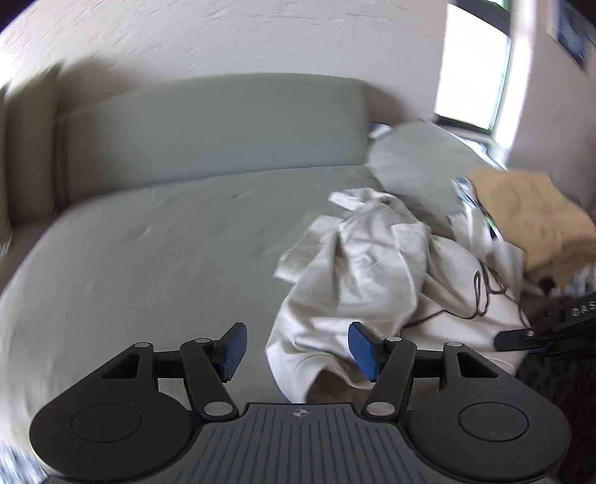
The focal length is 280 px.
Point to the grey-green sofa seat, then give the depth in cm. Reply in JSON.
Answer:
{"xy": [168, 253], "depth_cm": 41.2}

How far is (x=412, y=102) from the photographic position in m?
0.788

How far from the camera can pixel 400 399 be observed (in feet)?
0.210

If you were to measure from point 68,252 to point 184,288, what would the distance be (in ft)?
1.039

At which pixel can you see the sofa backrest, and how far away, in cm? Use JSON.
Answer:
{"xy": [212, 127], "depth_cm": 60.0}

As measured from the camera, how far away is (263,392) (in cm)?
23.5

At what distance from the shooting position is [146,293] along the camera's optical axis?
0.346 meters

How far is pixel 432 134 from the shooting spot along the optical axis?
2.166ft

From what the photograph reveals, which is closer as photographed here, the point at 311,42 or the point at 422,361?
the point at 422,361

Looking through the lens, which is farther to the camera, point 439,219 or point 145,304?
point 439,219

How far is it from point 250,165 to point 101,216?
37.9 centimetres

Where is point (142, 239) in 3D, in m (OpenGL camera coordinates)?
(-0.288, 0.040, -0.441)

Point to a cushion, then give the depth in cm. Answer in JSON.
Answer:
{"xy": [414, 160], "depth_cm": 60.7}

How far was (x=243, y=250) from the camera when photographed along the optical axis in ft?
1.379

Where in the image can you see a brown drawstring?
(481, 294)

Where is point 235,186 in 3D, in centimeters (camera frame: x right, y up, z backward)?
(-15.1, 16.6, -59.0)

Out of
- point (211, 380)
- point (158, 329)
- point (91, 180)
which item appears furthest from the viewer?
point (91, 180)

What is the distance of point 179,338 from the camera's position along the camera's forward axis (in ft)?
0.943

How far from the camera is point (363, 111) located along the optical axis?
671 mm

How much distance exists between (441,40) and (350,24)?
0.332m

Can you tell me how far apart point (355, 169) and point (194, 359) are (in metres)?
0.683

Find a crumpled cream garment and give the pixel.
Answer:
[373, 276]

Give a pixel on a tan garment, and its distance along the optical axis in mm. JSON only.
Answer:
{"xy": [533, 220], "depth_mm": 320}
